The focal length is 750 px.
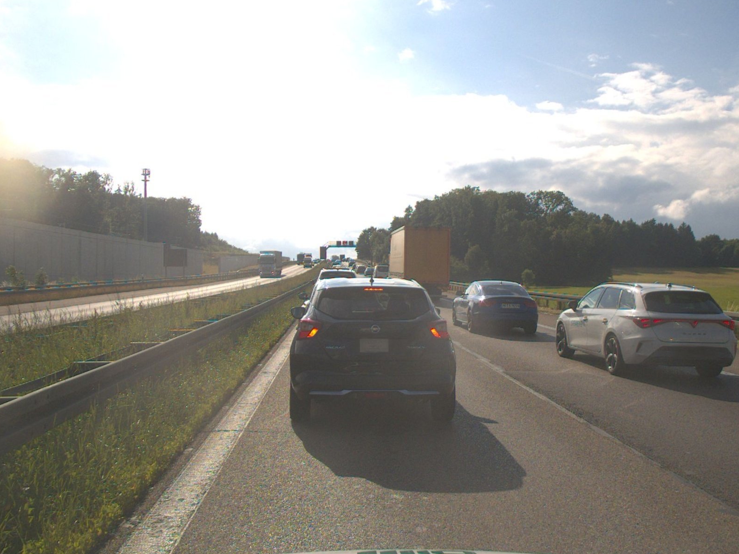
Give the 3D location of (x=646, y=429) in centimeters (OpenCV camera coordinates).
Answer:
(278, 146, 750)

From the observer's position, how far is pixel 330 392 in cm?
739

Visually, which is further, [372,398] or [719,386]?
[719,386]

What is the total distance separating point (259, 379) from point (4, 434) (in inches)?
254

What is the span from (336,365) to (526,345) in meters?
9.87

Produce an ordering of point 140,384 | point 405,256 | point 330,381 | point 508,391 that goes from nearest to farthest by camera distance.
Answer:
point 140,384 → point 330,381 → point 508,391 → point 405,256

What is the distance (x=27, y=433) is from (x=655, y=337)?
9.04 m

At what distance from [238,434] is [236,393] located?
243cm

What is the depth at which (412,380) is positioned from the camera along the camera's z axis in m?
7.36

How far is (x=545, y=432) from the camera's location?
7.29 metres

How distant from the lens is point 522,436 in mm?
7230

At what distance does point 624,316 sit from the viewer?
39.0 feet

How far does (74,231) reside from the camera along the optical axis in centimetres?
7109

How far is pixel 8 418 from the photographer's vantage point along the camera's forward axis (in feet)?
14.3

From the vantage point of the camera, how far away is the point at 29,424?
479 cm

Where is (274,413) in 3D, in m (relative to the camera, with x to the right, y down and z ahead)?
(-1.04, 1.43, 8.24)

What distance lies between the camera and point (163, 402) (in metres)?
7.55

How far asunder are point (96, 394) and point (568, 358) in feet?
33.1

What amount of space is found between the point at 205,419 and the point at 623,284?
25.7ft

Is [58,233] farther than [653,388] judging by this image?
Yes

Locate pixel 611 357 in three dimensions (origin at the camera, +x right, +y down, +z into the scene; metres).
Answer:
(3.96, 1.26, 12.21)

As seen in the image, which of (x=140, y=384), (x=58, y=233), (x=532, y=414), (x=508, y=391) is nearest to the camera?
(x=140, y=384)

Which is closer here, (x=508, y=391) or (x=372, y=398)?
(x=372, y=398)
